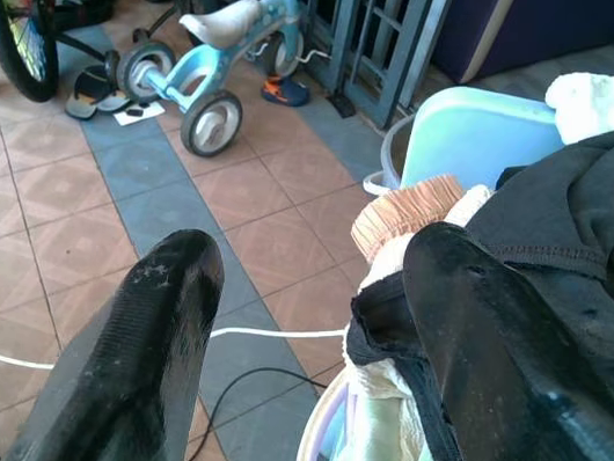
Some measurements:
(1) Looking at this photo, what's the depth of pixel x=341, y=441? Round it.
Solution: 9 inches.
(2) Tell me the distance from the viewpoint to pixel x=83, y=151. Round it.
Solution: 46 inches.
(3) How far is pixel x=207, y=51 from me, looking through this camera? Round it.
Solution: 46 inches.
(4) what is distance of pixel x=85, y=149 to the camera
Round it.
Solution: 46 inches.
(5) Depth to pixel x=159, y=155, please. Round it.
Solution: 47 inches.
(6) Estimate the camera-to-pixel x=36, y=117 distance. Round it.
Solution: 48 inches.
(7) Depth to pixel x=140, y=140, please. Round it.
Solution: 48 inches.
